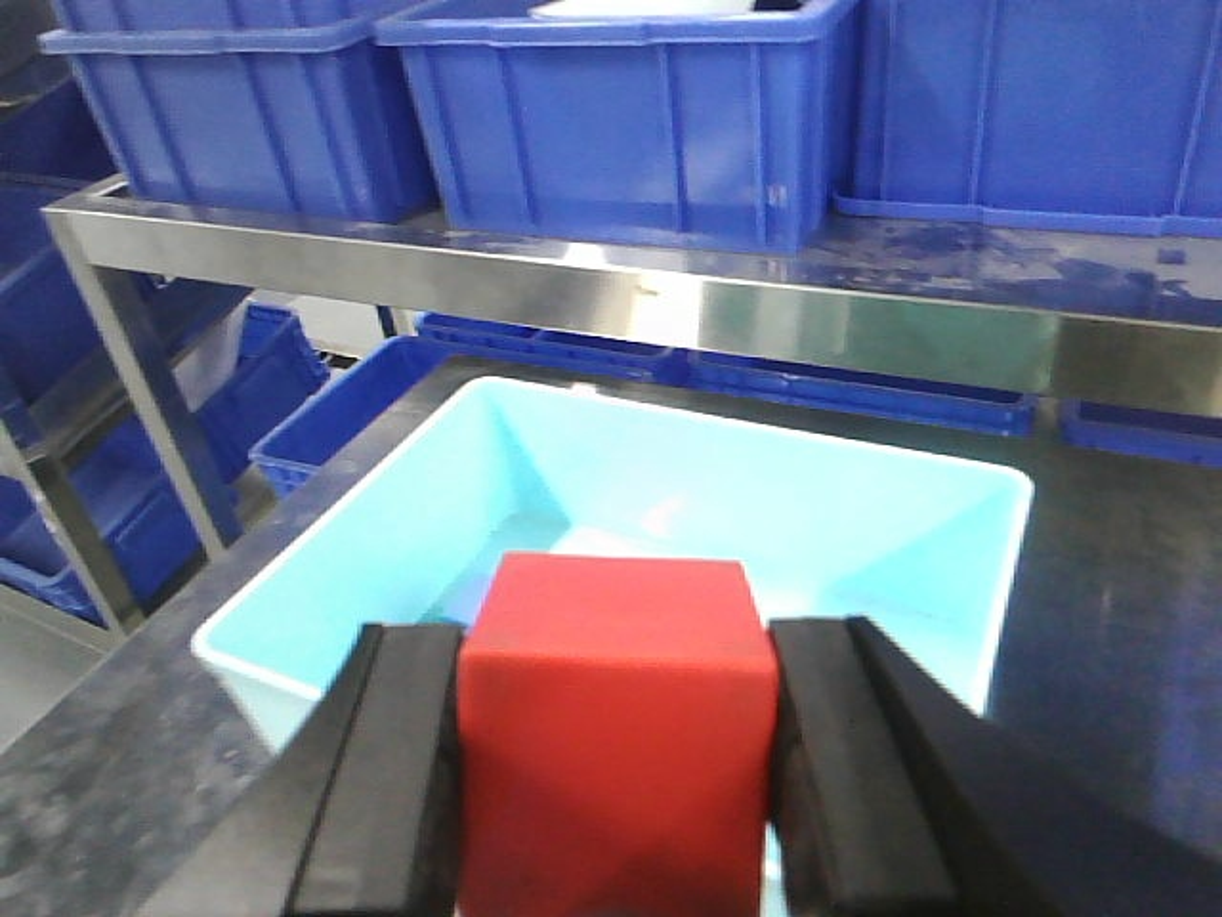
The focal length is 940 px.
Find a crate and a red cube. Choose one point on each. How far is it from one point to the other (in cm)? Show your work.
Crate: at (638, 132), depth ~ 68.5 cm
Red cube: at (617, 679), depth ~ 9.8 cm
Offset in the image plane ~ 24.1 cm
Depth offset = 68.5 - 9.8 = 58.7 cm
Straight-line distance = sqrt(offset in the image plane**2 + depth offset**2) = sqrt(24.1**2 + 58.7**2) = 63.5 cm
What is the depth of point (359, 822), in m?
0.078
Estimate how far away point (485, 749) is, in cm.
10.1
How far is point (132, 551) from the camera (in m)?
1.543
